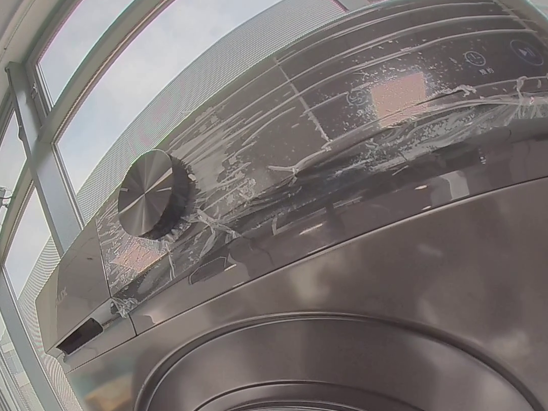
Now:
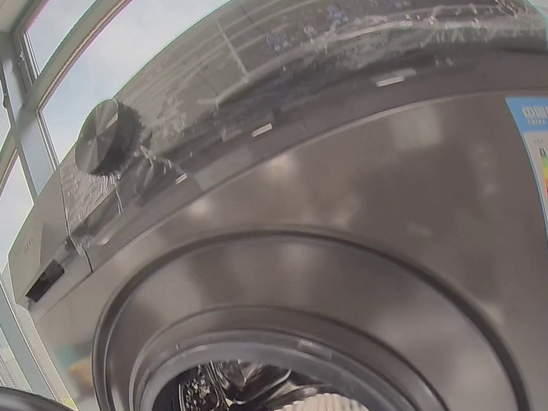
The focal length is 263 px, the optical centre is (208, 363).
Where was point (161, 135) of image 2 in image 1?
[225, 201]
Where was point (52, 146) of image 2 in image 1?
[68, 180]
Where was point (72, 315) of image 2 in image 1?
[110, 373]
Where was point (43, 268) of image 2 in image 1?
[79, 324]
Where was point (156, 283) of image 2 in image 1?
[210, 355]
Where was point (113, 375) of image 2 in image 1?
out of view
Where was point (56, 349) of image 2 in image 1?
[89, 402]
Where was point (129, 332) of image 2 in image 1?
[176, 396]
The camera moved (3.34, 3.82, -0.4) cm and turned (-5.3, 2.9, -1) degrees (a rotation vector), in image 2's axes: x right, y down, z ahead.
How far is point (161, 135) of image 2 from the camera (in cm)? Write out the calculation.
Same point in image 1: (225, 201)
Lens distortion: too large to triangulate
Depth ≈ 13.1 cm
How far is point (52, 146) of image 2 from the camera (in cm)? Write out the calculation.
Same point in image 1: (68, 180)
Lens distortion: too large to triangulate
Depth ≈ 102.0 cm
